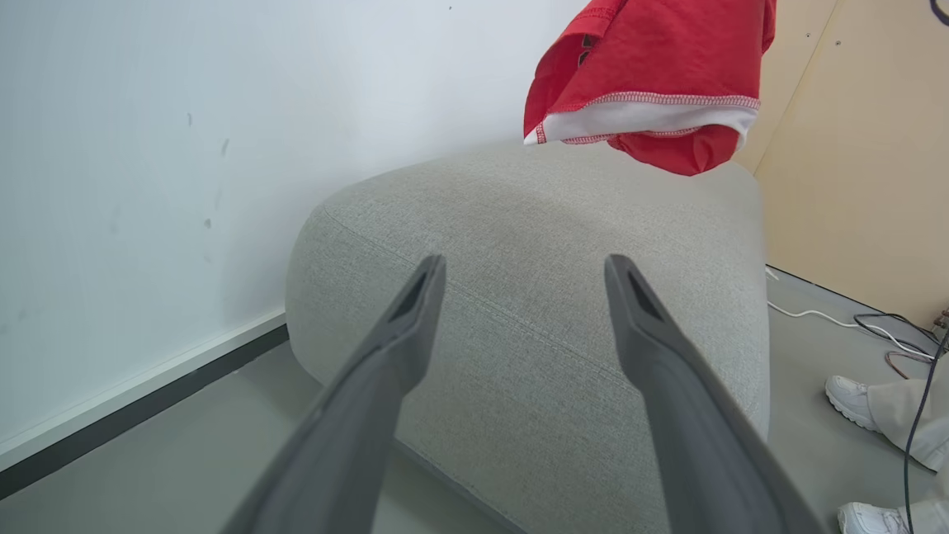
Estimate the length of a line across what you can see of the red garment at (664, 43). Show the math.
Real size ≈ 13.2 cm
Endpoints: (569, 24), (760, 62)
Size in pixels = √((760 - 569)² + (62 - 24)²) = 195 px
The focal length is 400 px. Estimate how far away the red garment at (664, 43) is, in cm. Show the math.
Depth = focal length · real size / size in pixels = 400 · 13.2 / 195 = 27.1 cm
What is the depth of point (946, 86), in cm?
107.6
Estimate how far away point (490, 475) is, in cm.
41.0
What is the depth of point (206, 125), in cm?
44.1
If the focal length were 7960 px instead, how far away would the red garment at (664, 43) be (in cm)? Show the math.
Depth = focal length · real size / size in pixels = 7960 · 13.2 / 195 = 538.8 cm
